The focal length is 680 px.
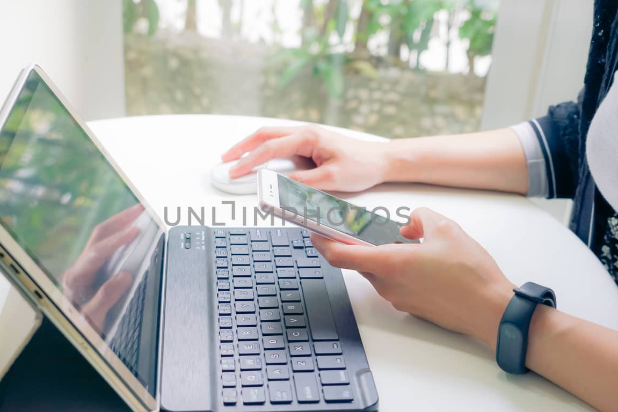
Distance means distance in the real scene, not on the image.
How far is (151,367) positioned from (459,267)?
264 millimetres

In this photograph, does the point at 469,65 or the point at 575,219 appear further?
the point at 469,65

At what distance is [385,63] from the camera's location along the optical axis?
65.5 inches

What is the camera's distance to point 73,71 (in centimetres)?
136

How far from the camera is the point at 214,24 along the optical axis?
1.71 meters

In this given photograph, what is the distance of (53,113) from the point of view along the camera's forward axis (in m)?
0.55

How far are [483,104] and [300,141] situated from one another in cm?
90

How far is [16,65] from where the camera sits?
1170mm

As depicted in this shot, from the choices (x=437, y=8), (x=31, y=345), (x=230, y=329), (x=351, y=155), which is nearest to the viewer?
(x=31, y=345)

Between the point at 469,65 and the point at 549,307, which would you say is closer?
the point at 549,307

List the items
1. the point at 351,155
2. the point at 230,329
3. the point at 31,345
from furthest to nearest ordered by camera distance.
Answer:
the point at 351,155 → the point at 230,329 → the point at 31,345

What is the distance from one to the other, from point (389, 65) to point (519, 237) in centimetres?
101

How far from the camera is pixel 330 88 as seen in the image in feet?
5.61

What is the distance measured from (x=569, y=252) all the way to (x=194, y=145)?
466 mm

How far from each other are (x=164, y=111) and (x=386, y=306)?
1.35 meters

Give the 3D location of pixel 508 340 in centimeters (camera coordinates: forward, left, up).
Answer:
(52, -15, -10)

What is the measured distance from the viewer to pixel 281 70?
67.6 inches

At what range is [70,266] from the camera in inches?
17.6

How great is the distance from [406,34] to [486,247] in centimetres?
101

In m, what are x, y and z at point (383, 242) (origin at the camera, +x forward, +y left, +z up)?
(0.63, -0.07, -0.03)

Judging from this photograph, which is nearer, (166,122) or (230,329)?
(230,329)

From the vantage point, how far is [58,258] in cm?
44

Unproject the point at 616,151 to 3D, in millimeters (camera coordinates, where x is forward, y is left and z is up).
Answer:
(731, -325, 58)
